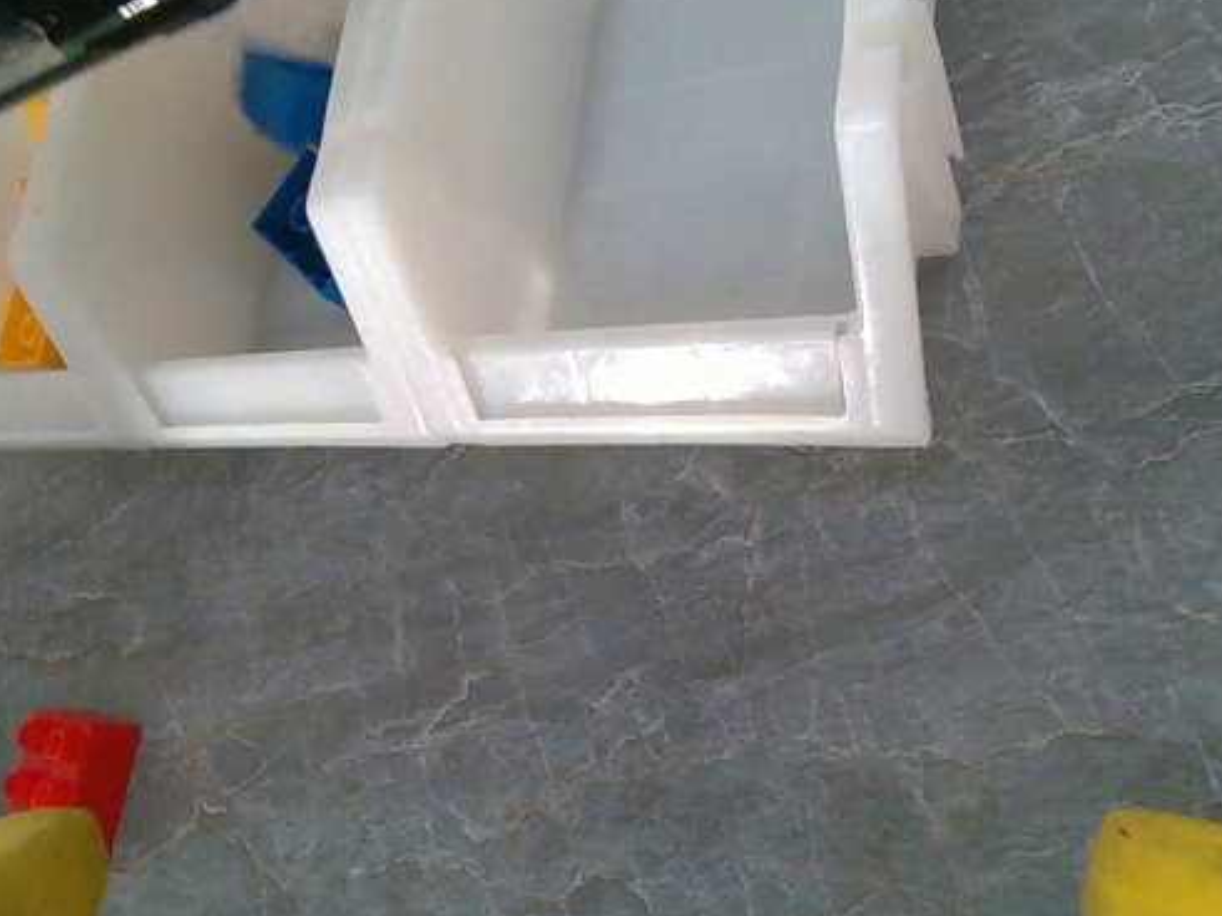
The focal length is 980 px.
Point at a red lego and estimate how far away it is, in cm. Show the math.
Position in the image: (78, 755)
Endpoints: (24, 761), (128, 788)
Size in pixels = √((128 − 24)² + (788 − 761)²) = 107 px
True size ≈ 3.4 cm
Depth = focal length × true size ÷ size in pixels = 980 × 3.4 ÷ 107 = 31.1 cm
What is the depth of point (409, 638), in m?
0.277
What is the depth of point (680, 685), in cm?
23.5
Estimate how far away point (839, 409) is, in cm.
19.5
